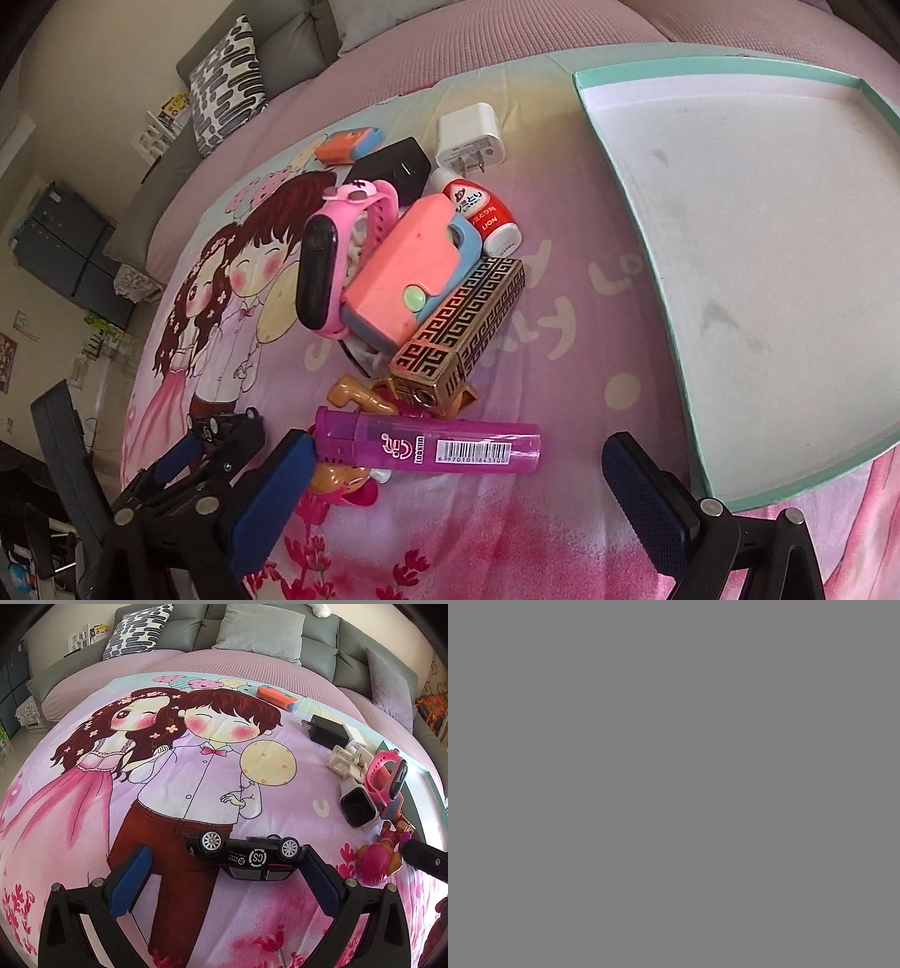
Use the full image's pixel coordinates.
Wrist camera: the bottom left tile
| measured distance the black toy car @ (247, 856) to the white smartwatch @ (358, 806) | 5.0 inches |
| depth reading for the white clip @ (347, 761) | 5.7 inches |
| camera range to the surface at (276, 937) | 3.2 inches |
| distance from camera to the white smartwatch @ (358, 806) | 5.1 inches |
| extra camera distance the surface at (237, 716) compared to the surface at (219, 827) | 3.1 inches |
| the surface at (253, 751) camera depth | 6.9 inches |
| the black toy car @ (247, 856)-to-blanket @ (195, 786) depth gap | 2.1 inches |
